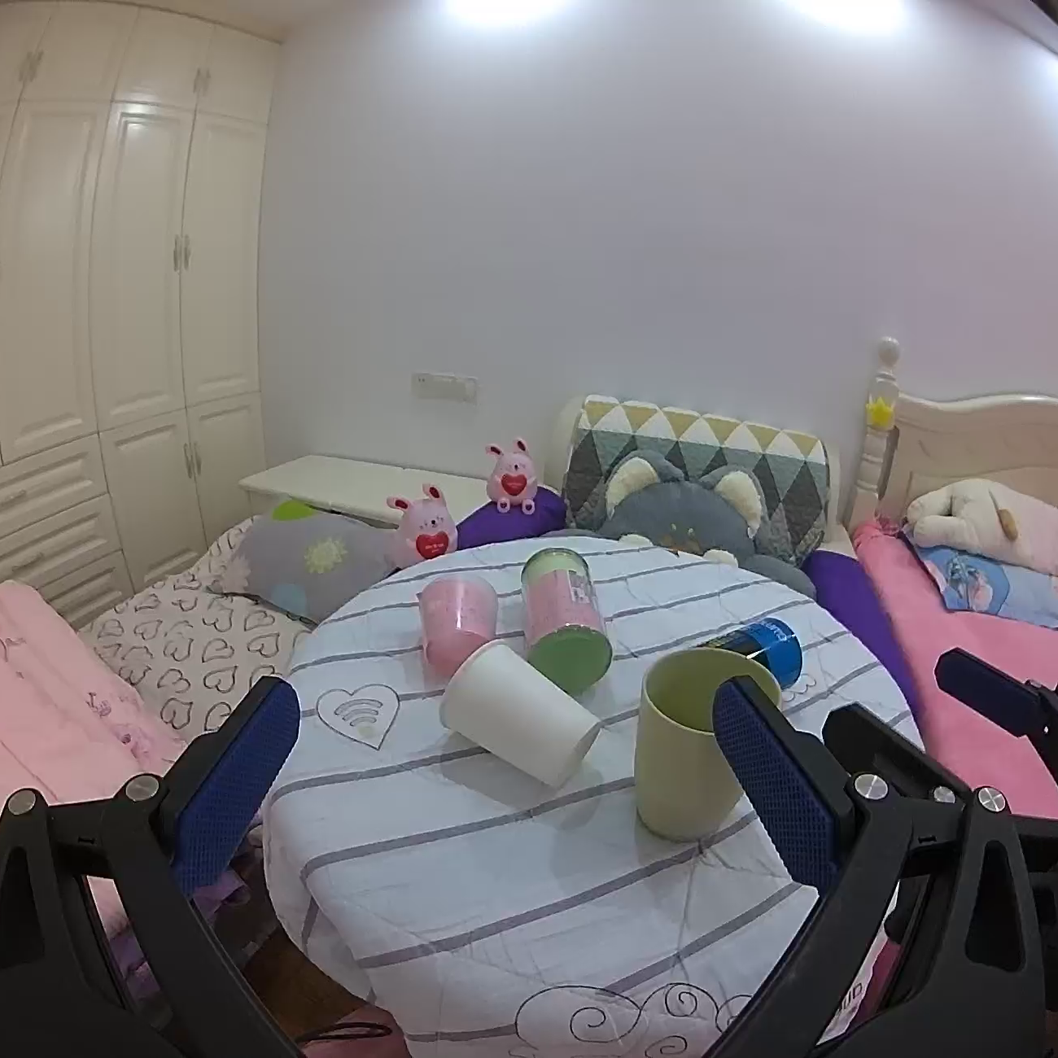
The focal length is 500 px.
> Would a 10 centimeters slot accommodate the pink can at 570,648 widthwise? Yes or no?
yes
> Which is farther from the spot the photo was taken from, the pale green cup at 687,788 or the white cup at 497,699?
white cup
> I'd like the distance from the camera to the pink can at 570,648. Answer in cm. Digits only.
36.5
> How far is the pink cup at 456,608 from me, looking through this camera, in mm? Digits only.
390
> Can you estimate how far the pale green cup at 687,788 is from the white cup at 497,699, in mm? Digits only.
125
